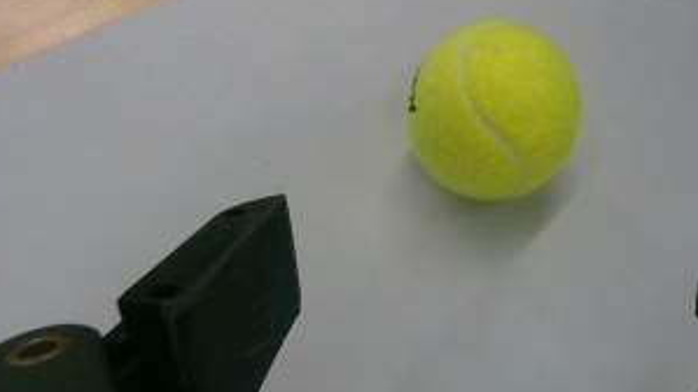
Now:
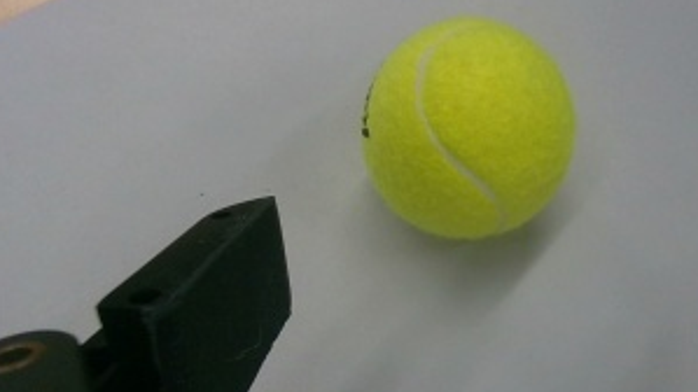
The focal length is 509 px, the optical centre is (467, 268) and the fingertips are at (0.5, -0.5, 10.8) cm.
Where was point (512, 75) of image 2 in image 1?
[532, 61]
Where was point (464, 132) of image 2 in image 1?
[495, 103]
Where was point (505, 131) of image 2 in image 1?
[527, 103]
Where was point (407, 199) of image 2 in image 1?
[446, 159]
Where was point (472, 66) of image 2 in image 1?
[502, 52]
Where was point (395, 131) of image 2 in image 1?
[440, 103]
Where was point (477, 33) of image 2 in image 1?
[505, 29]
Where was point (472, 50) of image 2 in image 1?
[501, 40]
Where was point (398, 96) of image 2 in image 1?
[442, 76]
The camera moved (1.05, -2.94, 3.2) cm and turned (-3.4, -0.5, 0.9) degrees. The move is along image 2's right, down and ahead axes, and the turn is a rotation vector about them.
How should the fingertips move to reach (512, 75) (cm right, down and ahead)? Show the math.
In image 1: (532, 61)
Lens distortion: small
With the camera's turn undone = (532, 61) rotated by (3.4, 0.5, -0.9) degrees = (535, 24)
Disparity in y = 24 - 75 = -51 px
Pixels from centre = 24 - 268 = -244 px
Depth = (focal length * move down - pixels from centre * move ahead) / disparity = (509 * (-2.94) - (-244) * 3.2) / (-51) = (-1496.46 - (-780.8)) / (-51) = -715.66 / (-51) = 14.0 cm
Right of the camera = (x - centre x) * depth / focal length = (512 - 467) * 14.0 / 509 = 1.2 cm
Down from the camera = (y - centre y) * depth / focal length = (75 - 268) * 14.0 / 509 = -5.3 cm
Offset = (right, down, depth) - fingertips = (1.2, -5.3, 14.0) - (0.5, -0.5, 10.8) = (0.7, -4.8, 3.2) cm
Would closing now pinch that exact spot? no
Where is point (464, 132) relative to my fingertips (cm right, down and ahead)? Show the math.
In image 1: (495, 103)
Lens distortion: small
With the camera's turn undone = (495, 103) rotated by (3.4, 0.5, -0.9) degrees = (497, 68)
Disparity in y = 68 - 132 = -64 px
Pixels from centre = 68 - 268 = -200 px
Depth = (focal length * move down - pixels from centre * move ahead) / disparity = (509 * (-2.94) - (-200) * 3.2) / (-64) = (-1496.46 - (-640)) / (-64) = -856.46 / (-64) = 13.4 cm
Right of the camera = (x - centre x) * depth / focal length = (464 - 467) * 13.4 / 509 = -0.1 cm
Down from the camera = (y - centre y) * depth / focal length = (132 - 268) * 13.4 / 509 = -3.6 cm
Offset = (right, down, depth) - fingertips = (-0.1, -3.6, 13.4) - (0.5, -0.5, 10.8) = (-0.6, -3.1, 2.6) cm
Would closing now pinch that exact spot? no
